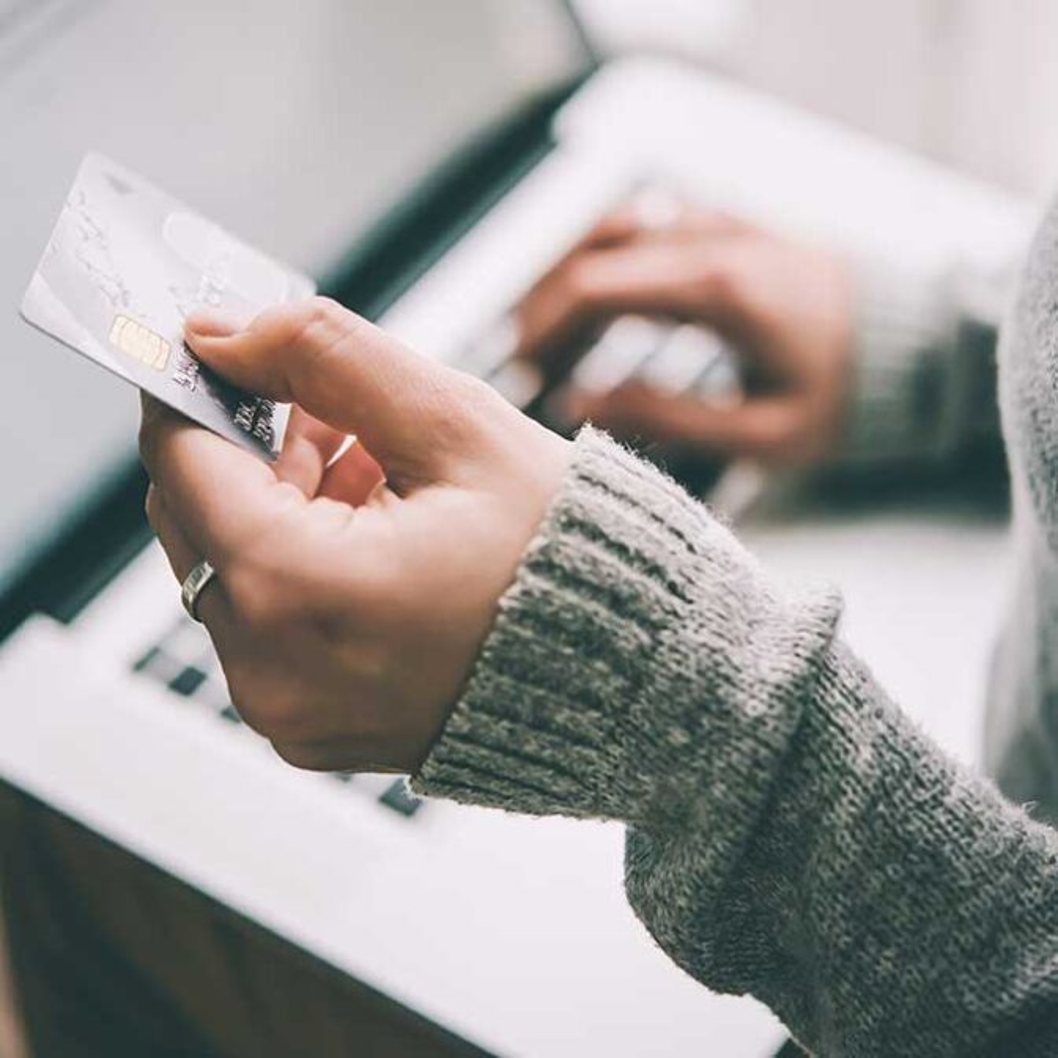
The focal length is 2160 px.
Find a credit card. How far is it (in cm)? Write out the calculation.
Pixel: (151, 296)
Opposite edges: (66, 202), (284, 432)
Span in the image = √((284 − 66)² + (432 − 202)²) = 317 px
Real span ≈ 8.0 cm
Distance from the camera = focal length × real span ÷ span in the image = 2160 × 8.0 ÷ 317 = 54.5 cm
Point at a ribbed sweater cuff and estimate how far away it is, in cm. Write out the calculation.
Pixel: (624, 662)
Opposite edges: (526, 810), (715, 520)
Span in the image = √((715 − 526)² + (810 − 520)²) = 346 px
Real span ≈ 8.4 cm
Distance from the camera = focal length × real span ÷ span in the image = 2160 × 8.4 ÷ 346 = 52.4 cm
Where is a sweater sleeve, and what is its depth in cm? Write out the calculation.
Pixel: (923, 367)
Opposite edges: (898, 463), (953, 271)
Span in the image = √((953 − 898)² + (463 − 271)²) = 200 px
Real span ≈ 7.3 cm
Distance from the camera = focal length × real span ÷ span in the image = 2160 × 7.3 ÷ 200 = 78.8 cm
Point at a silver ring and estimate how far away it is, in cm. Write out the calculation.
Pixel: (196, 588)
Opposite edges: (188, 614), (205, 561)
Span in the image = √((205 − 188)² + (614 − 561)²) = 56 px
Real span ≈ 1.4 cm
Distance from the camera = focal length × real span ÷ span in the image = 2160 × 1.4 ÷ 56 = 54.0 cm
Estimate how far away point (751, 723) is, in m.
0.522
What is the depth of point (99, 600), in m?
0.685
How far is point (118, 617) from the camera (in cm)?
68.0
